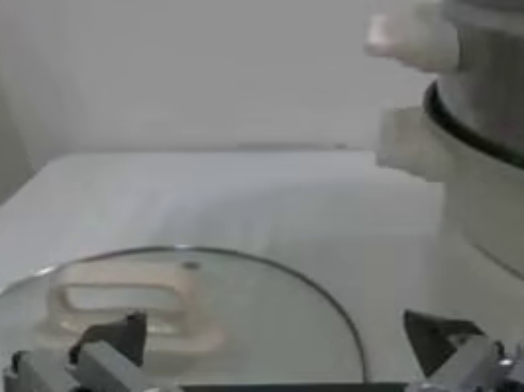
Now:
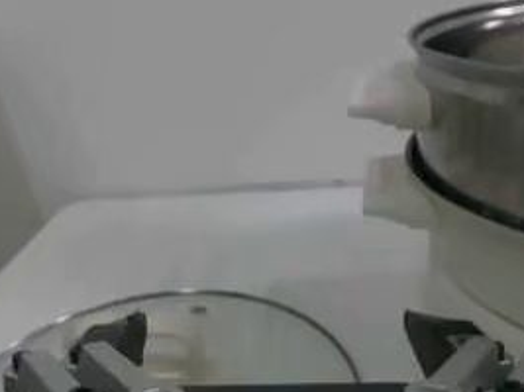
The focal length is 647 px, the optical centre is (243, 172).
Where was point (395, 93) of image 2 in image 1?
[419, 31]
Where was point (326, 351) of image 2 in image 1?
[327, 315]
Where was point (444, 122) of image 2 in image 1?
[472, 62]
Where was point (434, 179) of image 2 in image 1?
[456, 126]
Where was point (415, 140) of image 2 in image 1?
[435, 90]
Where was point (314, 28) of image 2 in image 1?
out of view
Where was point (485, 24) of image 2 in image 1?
out of view
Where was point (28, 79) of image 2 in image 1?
[20, 22]
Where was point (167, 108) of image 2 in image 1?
[165, 59]
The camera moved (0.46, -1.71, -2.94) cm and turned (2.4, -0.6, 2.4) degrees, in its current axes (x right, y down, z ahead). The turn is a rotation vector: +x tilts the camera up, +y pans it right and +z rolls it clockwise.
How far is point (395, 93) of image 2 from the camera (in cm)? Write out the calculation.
Match in image 1: (419, 31)
Lens distortion: small
Corrected for the turn = (419, 31) rotated by (-2.4, 0.6, -2.4) degrees = (419, 51)
Disparity in y = 51 - 93 = -42 px
Pixels from centre = 51 - 172 = -121 px
Depth = (focal length * move down - pixels from centre * move ahead) / disparity = (647 * (-1.71) - (-121) * (-2.94)) / (-42) = (-1106.37 - 355.74) / (-42) = -1462.11 / (-42) = 34.8 cm
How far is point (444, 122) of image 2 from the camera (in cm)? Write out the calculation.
Match in image 1: (472, 62)
Lens distortion: small
Corrected for the turn = (472, 62) rotated by (-2.4, 0.6, -2.4) degrees = (474, 80)
Disparity in y = 80 - 122 = -42 px
Pixels from centre = 80 - 172 = -92 px
Depth = (focal length * move down - pixels from centre * move ahead) / disparity = (647 * (-1.71) - (-92) * (-2.94)) / (-42) = (-1106.37 - 270.48) / (-42) = -1376.85 / (-42) = 32.8 cm
